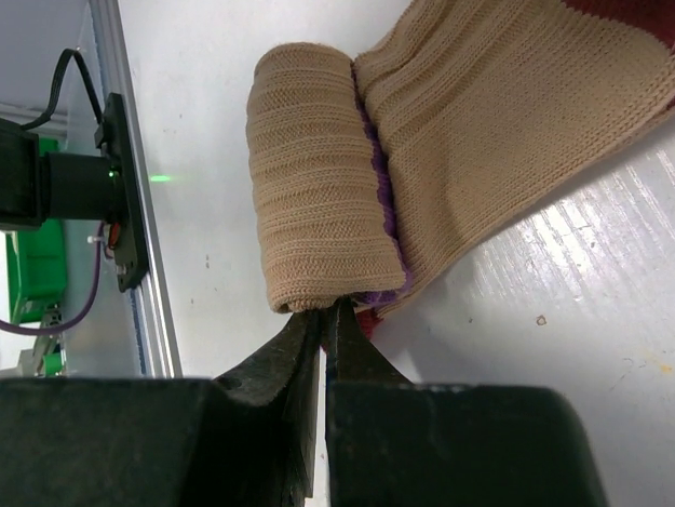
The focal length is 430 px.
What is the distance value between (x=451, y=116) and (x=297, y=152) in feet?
0.160

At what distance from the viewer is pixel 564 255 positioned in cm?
11.0

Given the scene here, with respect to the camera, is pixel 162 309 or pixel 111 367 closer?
pixel 162 309

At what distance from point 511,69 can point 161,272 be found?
32.3 cm

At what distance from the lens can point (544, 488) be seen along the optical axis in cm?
2.9

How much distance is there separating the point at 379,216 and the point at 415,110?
0.036 meters

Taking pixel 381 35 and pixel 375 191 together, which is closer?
pixel 375 191

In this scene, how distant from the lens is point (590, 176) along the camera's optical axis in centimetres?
10.4

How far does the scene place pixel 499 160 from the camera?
0.387ft

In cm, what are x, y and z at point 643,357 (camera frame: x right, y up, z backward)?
(7.1, -2.4, -9.7)

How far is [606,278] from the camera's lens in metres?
0.102

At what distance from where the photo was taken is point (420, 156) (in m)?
0.136

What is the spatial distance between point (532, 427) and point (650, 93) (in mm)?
92

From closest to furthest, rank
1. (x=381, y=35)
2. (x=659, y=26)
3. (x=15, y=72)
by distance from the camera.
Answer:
(x=659, y=26) → (x=381, y=35) → (x=15, y=72)

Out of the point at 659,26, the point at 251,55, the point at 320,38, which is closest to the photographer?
the point at 659,26

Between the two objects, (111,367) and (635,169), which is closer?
(635,169)

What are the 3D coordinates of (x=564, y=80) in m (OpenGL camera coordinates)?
(0.056, 0.043, -0.104)

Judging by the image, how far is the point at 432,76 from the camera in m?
0.132

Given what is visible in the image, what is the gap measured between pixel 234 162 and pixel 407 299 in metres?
0.151

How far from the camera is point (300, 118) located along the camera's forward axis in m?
0.134

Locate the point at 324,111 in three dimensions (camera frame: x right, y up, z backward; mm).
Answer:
(-4, 45, -136)

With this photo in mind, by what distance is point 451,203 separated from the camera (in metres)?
0.130

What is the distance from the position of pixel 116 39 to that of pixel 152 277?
0.881 ft
